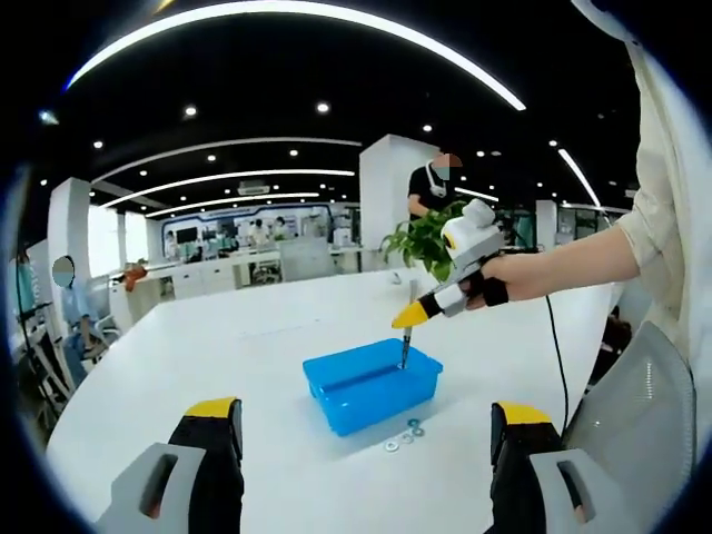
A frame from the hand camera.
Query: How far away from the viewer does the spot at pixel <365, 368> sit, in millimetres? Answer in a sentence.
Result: Measured from the camera, the spot at pixel <365, 368> is 367 millimetres away.
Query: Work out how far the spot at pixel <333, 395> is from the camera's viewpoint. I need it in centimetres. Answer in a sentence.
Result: From the viewpoint of this photo, the spot at pixel <333, 395> is 31.8 centimetres away.
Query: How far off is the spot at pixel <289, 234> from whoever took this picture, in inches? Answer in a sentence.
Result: The distance between the lens and the spot at pixel <289, 234> is 192.1 inches.
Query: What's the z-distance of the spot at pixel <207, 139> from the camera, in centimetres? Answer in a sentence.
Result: The spot at pixel <207, 139> has a depth from the camera of 239.0 centimetres.
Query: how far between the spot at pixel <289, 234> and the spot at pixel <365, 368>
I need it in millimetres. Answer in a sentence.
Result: Measured in 3D, the distance from the spot at pixel <289, 234> to the spot at pixel <365, 368> is 5018 millimetres.
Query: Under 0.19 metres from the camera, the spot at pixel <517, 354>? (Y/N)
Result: N
